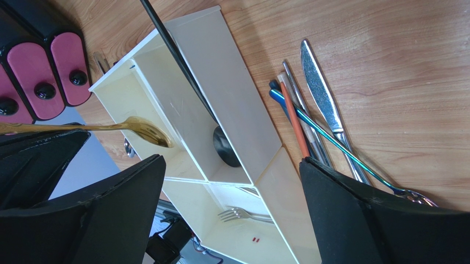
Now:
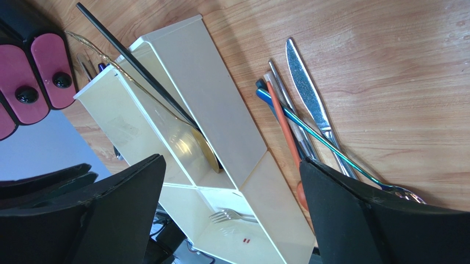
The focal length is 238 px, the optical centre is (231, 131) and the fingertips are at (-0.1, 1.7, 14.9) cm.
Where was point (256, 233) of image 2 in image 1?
[265, 233]
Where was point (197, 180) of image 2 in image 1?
[209, 175]
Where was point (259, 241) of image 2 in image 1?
[268, 240]
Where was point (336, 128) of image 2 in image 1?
[348, 130]
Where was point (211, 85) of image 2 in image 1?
[229, 83]
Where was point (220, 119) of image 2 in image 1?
[236, 116]
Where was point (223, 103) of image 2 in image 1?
[239, 102]
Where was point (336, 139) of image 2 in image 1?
[348, 141]
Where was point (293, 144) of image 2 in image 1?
[305, 145]
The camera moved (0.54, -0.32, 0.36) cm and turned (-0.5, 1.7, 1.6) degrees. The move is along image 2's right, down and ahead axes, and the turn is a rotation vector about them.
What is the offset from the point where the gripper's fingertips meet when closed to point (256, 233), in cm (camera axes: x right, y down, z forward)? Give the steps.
In image 1: (265, 233)
Lens distortion: small
Without the rotation = (265, 233) rotated by (0.5, -1.7, -1.6) degrees = (260, 229)
Disparity in x = 260 − 256 = 4 px, too small to triangulate
Depth by eye ≈ 36.9 cm
Right of the camera ≈ 3.8 cm
Down from the camera ≈ 16.0 cm
From the fingertips = (right, down, depth) − fingertips = (3.8, 16.0, 36.9) − (-0.1, 1.7, 14.9) = (3.9, 14.3, 22.0) cm
Is that point where the fingertips would close? no
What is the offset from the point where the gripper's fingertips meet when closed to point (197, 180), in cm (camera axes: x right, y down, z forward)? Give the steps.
In image 1: (209, 175)
Lens distortion: small
Without the rotation = (209, 175) rotated by (0.5, -1.7, -1.6) degrees = (203, 174)
Disparity in x = 203 − 197 = 6 px, too small to triangulate
Depth by eye ≈ 28.5 cm
Right of the camera = (x − centre x) × depth / focal length = (197 − 231) × 28.5 / 238 = -4.1 cm
Down from the camera = (y − centre y) × depth / focal length = (180 − 131) × 28.5 / 238 = 5.9 cm
From the fingertips = (right, down, depth) − fingertips = (-4.1, 5.9, 28.5) − (-0.1, 1.7, 14.9) = (-4.0, 4.2, 13.6) cm
Is that point where the fingertips would close? no
